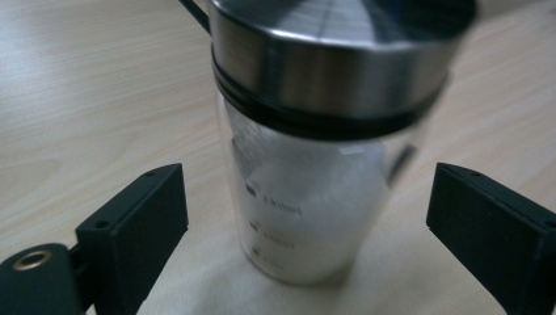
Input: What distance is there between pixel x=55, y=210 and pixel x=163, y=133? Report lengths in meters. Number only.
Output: 0.070
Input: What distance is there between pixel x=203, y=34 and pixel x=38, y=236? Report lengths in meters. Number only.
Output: 0.218
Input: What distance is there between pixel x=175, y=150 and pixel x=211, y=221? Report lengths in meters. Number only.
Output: 0.057
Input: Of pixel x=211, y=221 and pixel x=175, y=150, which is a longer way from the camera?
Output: pixel x=175, y=150
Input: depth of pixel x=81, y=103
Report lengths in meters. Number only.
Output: 0.203
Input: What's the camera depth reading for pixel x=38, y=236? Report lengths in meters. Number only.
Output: 0.136
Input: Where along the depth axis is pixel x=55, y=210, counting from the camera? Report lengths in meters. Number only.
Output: 0.144
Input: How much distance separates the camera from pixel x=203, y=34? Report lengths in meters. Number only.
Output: 0.278
